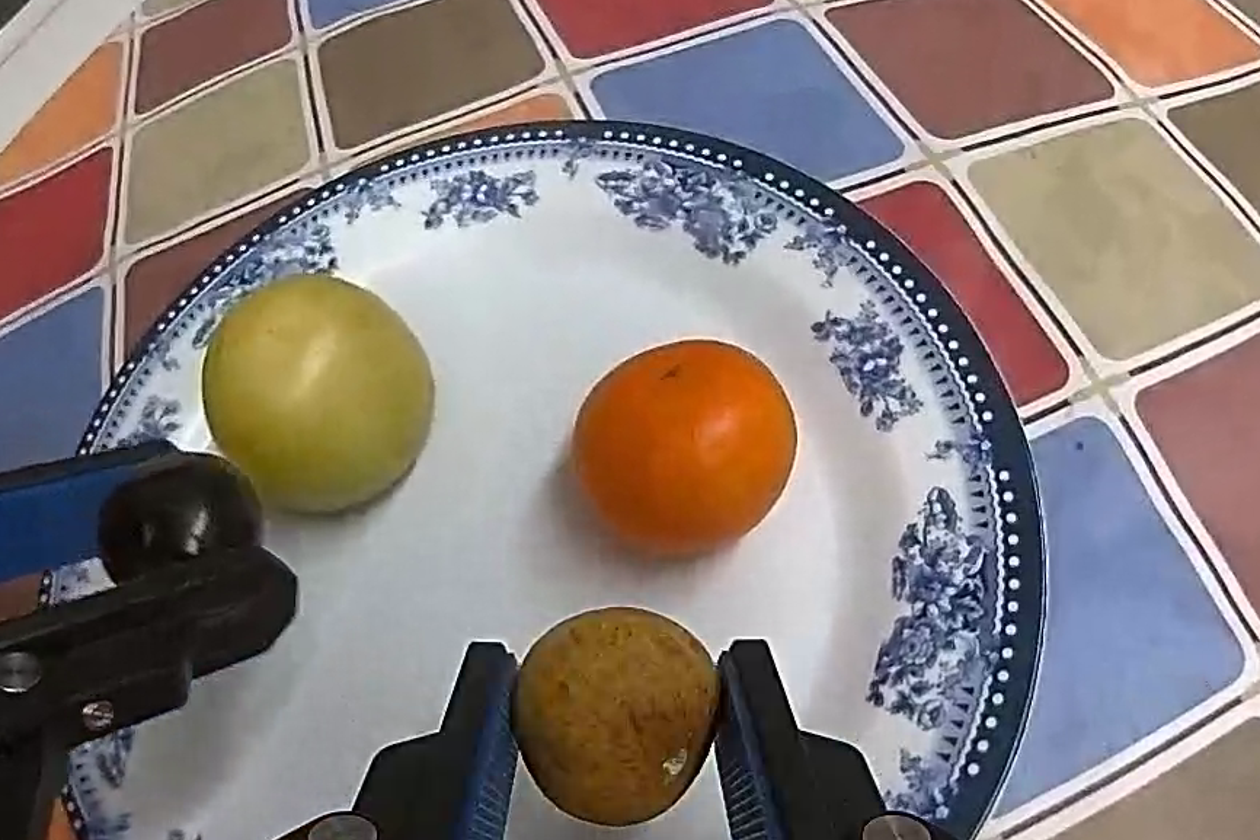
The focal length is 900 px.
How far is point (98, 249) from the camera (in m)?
0.255
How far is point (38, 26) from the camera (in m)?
0.353
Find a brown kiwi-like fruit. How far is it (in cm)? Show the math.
Location: (614, 696)
Opposite edges: (515, 686), (708, 741)
Size in pixels = sqrt((708 - 515)^2 + (741 - 686)^2) = 201 px
Physical size ≈ 2.5 cm
Distance from the camera = focal length * physical size / size in pixels = 900 * 2.5 / 201 = 11.2 cm
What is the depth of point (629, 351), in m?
0.199
